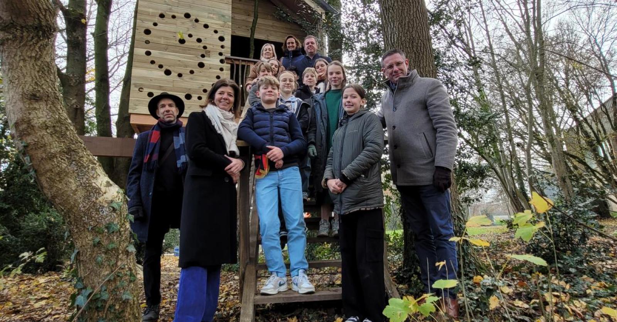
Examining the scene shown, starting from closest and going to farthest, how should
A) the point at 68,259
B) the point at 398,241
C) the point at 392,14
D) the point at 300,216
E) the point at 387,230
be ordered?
the point at 300,216 < the point at 392,14 < the point at 398,241 < the point at 68,259 < the point at 387,230

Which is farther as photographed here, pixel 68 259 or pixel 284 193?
pixel 68 259

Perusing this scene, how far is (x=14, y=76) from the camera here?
2277 millimetres

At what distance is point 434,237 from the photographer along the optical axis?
273 cm

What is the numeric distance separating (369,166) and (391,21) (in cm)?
231

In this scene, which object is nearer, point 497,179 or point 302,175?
point 302,175

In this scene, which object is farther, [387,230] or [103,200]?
[387,230]

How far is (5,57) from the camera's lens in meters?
2.29

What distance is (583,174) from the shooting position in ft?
25.9

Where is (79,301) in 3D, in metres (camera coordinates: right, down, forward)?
(-1.33, 0.82, 2.08)

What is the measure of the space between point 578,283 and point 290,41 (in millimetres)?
4651

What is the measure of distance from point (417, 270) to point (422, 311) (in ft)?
8.79

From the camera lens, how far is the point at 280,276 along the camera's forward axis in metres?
2.92

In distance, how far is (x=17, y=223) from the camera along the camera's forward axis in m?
6.88

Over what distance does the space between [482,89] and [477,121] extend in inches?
73.9

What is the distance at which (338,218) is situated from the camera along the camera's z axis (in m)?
3.24

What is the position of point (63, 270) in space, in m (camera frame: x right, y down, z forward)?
(-4.49, 2.00, 6.57)

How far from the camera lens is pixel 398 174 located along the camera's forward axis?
9.55 ft

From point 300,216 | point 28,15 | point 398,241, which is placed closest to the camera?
point 28,15

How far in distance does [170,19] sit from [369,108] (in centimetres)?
381

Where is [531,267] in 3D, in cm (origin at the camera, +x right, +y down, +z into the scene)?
(251, 120, 403)

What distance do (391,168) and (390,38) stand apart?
6.49 feet

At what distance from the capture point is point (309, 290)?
2820 millimetres
